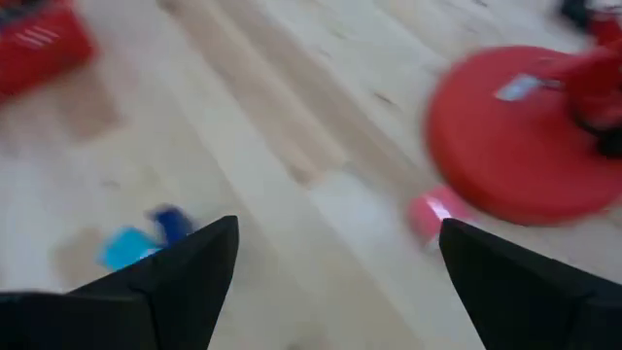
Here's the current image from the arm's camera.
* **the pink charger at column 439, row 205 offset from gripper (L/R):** right by 69mm
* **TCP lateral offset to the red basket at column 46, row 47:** left by 242mm
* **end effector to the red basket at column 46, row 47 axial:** 198mm
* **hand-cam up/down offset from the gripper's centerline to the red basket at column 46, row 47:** up by 66mm
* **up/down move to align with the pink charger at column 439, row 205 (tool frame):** down by 31mm
